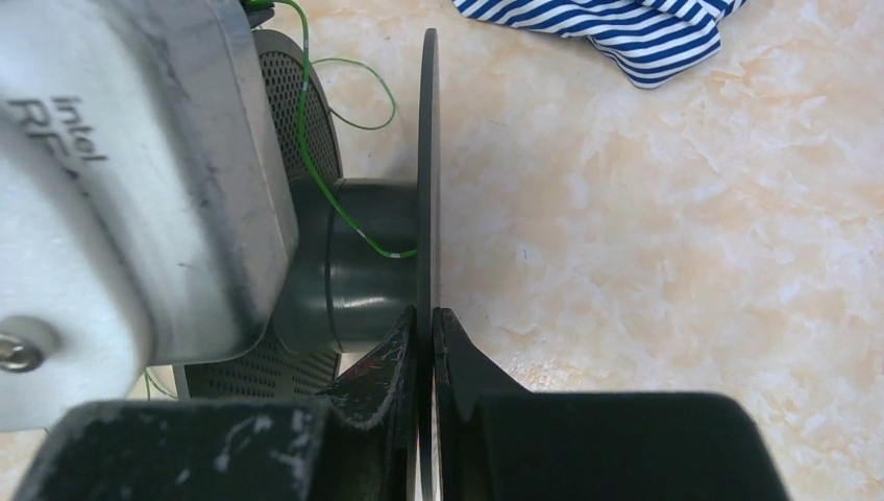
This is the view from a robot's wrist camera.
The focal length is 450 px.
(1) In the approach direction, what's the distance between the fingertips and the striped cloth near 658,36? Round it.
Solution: About 21 centimetres.
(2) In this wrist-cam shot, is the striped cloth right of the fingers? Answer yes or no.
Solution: Yes.
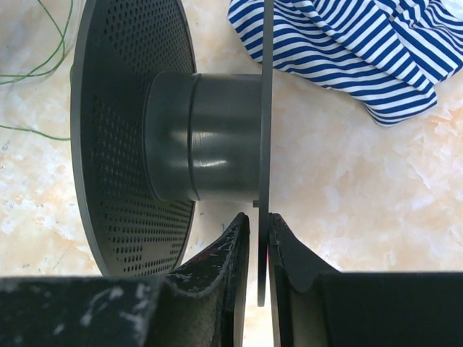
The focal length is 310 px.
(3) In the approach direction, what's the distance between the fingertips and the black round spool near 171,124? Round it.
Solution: About 4 centimetres.
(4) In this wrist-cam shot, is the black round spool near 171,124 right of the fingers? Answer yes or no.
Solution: No.
